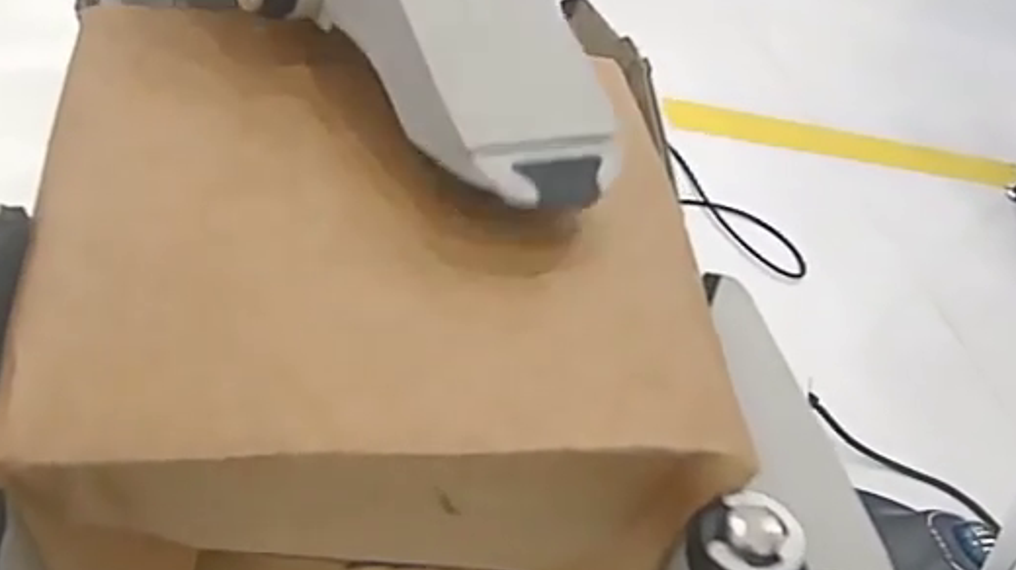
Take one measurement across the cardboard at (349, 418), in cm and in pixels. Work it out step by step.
Physical size ≈ 7.3 cm
Opposite edges: (8, 341), (709, 500)
Size in the image = sqrt((709 - 8)^2 + (500 - 341)^2) = 719 px
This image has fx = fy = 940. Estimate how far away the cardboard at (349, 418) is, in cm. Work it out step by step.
Depth = focal length * physical size / size in the image = 940 * 7.3 / 719 = 9.5 cm
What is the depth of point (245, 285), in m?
0.101
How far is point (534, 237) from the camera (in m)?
0.107
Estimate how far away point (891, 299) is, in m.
1.666
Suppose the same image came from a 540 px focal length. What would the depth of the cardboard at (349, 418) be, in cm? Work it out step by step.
Depth = focal length * physical size / size in the image = 540 * 7.3 / 719 = 5.5 cm
